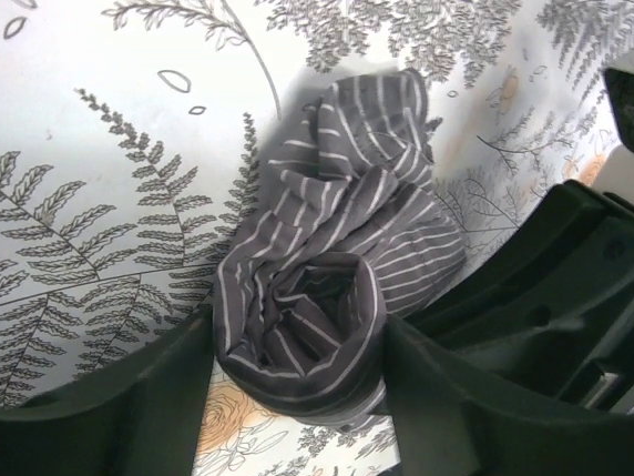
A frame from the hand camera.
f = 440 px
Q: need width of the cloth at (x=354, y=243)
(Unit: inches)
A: 4.5in
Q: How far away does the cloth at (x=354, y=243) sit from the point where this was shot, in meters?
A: 0.147m
